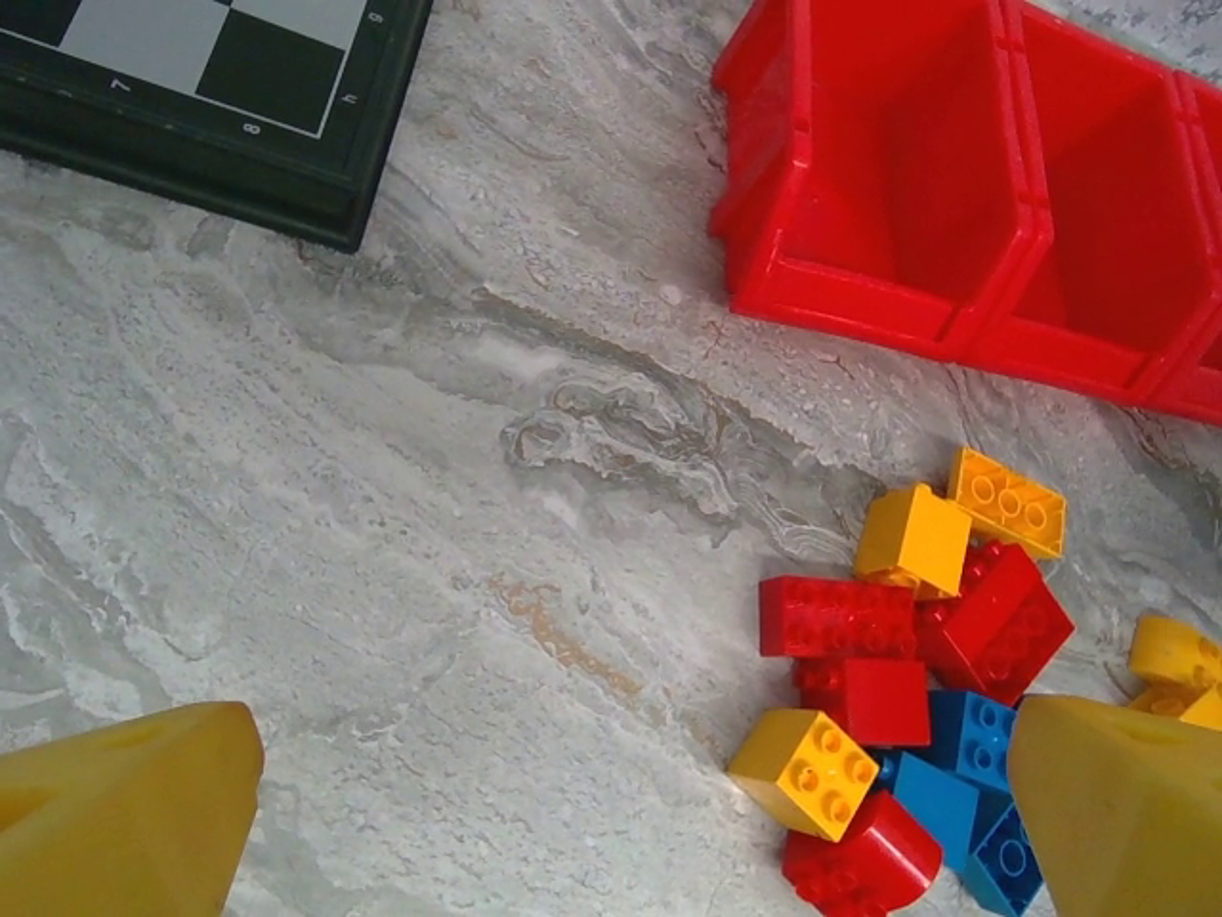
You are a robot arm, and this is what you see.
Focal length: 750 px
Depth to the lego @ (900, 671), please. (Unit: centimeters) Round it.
Around 29 cm
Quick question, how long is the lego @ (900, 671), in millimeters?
Around 48 mm
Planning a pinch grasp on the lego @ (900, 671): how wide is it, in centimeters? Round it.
Around 3 cm
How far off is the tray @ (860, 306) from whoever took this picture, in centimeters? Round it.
Around 33 cm
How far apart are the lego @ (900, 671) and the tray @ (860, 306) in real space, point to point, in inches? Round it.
Around 6 in
